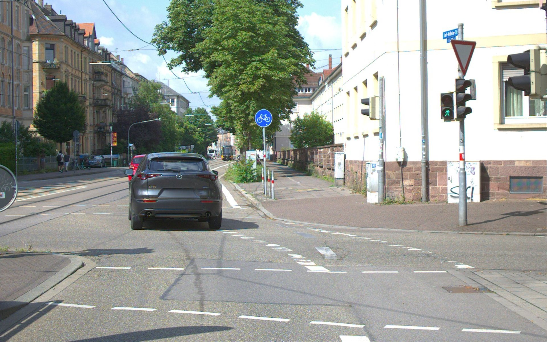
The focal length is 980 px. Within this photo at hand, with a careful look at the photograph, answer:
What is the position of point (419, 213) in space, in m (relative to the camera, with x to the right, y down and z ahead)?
(3.46, 1.07, 22.87)

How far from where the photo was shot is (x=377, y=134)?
29.1 m

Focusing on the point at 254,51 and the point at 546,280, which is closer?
the point at 546,280

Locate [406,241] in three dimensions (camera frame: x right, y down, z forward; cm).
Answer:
(235, 128, 1697)

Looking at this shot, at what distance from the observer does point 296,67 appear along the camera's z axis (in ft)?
198

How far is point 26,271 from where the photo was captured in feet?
39.7

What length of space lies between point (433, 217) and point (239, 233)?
558cm

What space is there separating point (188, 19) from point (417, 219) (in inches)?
1682

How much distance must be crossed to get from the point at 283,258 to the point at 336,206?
1250 cm

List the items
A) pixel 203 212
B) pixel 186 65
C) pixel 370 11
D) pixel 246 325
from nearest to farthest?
pixel 246 325 < pixel 203 212 < pixel 370 11 < pixel 186 65

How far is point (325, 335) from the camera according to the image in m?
8.48

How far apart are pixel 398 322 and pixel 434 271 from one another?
4.03 metres

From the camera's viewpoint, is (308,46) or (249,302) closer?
(249,302)

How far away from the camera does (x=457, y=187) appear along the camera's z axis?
24.2 meters

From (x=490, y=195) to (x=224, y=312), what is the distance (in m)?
15.8

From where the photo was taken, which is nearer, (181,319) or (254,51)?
(181,319)

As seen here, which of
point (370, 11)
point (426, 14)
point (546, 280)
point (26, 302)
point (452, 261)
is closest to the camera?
point (26, 302)

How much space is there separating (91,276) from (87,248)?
3127 millimetres

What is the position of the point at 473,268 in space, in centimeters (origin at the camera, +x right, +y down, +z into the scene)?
(277, 137, 1335)

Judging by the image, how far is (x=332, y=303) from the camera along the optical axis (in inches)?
408

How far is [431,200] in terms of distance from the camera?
24.7 meters

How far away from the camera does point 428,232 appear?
779 inches

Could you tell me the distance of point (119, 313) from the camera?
939cm
